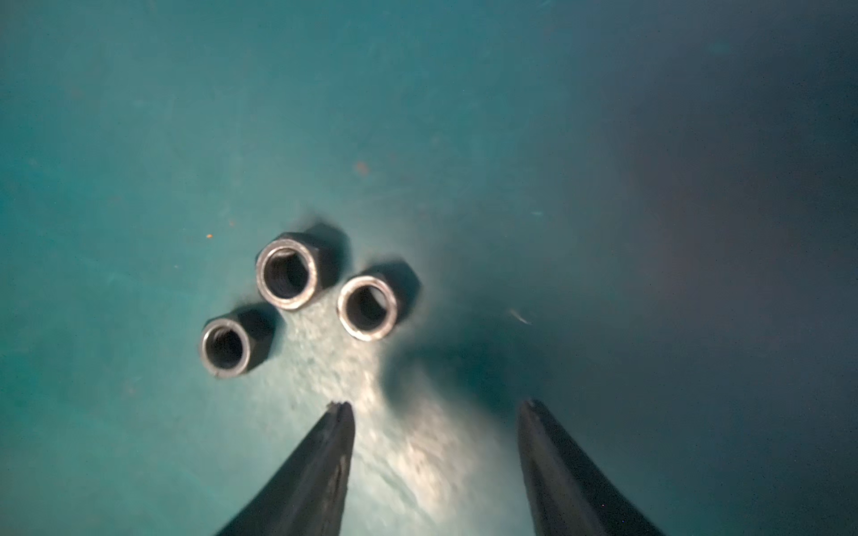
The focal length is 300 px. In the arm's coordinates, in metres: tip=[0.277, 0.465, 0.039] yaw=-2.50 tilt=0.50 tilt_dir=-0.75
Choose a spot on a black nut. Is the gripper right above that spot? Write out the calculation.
Black nut: at (237, 336)
Going straight down, the gripper lands at: (444, 412)
Gap right in the picture ≈ -0.079 m
Gap up in the picture ≈ 0.024 m
Picture right, in the arm's axes = (cos(yaw), sin(yaw)) = (cos(-2.50), sin(-2.50)) = (-0.801, -0.598)
Picture up, in the arm's axes = (-sin(yaw), cos(yaw)) = (0.598, -0.801)
Move = gap right × picture right + gap up × picture up = -0.079 × (-0.801, -0.598) + 0.024 × (0.598, -0.801) = (0.078, 0.028) m
Goal = tip + move = (0.277, 0.465) + (0.078, 0.028) = (0.355, 0.493) m
Distance to move = √(0.078² + 0.028²) = 0.083 m
Lined up (within 0.02 m)? 0.083 ≥ 0.02, so no
